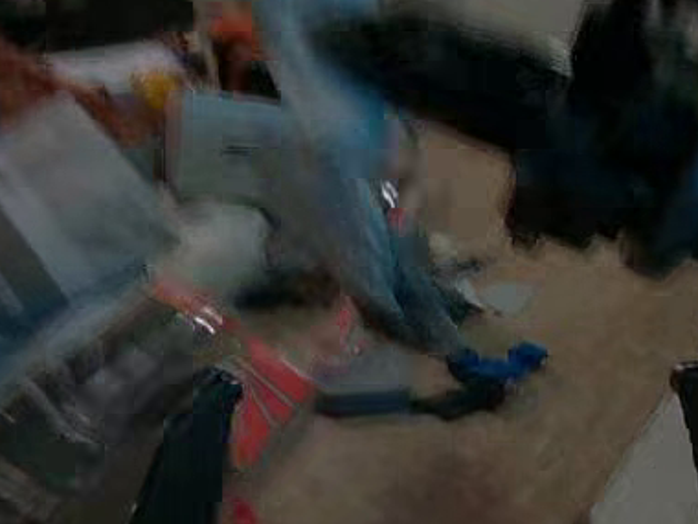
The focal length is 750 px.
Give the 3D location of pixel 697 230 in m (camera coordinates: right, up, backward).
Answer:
(0.093, 0.009, -0.193)

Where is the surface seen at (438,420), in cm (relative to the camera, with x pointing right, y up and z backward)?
(4.5, -7.9, -36.9)

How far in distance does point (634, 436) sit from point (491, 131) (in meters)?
0.22

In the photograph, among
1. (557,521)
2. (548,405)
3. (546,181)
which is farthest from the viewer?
(548,405)

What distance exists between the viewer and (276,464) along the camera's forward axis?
343 mm

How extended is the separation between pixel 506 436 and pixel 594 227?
18.2cm

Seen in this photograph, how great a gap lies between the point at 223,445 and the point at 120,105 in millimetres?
527

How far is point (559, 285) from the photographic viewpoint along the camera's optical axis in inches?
18.57

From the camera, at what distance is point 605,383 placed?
0.39 metres

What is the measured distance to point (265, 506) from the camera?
0.33m

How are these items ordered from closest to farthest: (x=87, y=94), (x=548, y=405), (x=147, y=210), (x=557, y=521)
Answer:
(x=557, y=521)
(x=548, y=405)
(x=147, y=210)
(x=87, y=94)

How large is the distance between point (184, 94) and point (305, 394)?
0.772ft

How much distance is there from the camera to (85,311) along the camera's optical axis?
42.1 cm

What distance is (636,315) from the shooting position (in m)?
0.45

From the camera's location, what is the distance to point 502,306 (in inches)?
17.76

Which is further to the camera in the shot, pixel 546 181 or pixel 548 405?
pixel 548 405

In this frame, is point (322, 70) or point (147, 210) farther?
point (147, 210)

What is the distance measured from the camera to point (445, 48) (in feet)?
0.68

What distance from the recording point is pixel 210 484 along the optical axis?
0.09 meters

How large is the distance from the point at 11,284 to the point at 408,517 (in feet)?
0.82

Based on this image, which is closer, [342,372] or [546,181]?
[546,181]

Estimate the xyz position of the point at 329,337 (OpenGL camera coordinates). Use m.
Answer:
(-0.010, -0.041, -0.412)

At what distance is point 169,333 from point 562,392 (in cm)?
20.5
